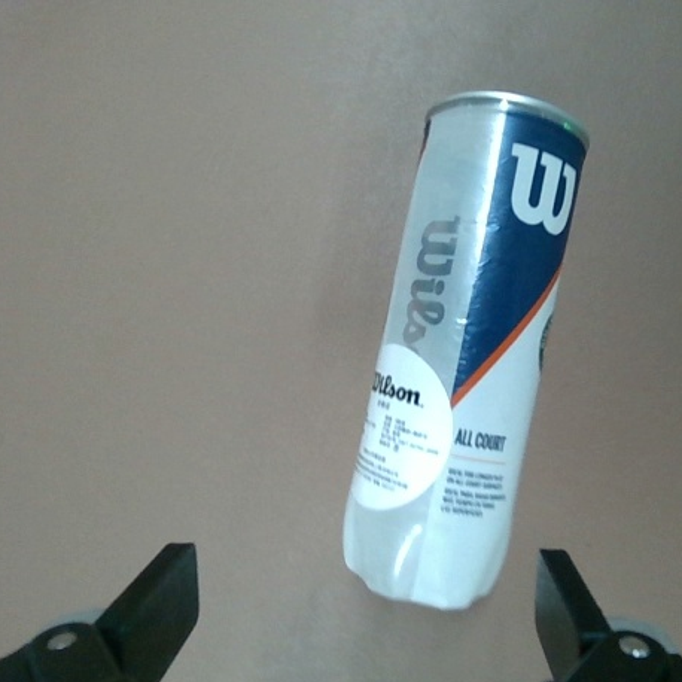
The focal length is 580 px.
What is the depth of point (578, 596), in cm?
12.5
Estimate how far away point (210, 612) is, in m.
0.308
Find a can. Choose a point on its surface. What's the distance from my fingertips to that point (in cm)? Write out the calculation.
Where the fingertips would meet: pixel (367, 582), depth ≈ 16.4 cm
Can: pixel (426, 524), depth ≈ 23.3 cm
Ahead = object depth - fingertip depth = 23.3 - 16.4 = 6.9 cm
Right of the fingertips ≈ 2.0 cm
Down from the fingertips ≈ 0.3 cm
Straight-line distance = √(ahead² + right² + down²) = √(6.9² + 2.0² + 0.3²) = 7.2 cm
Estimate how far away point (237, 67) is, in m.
0.310
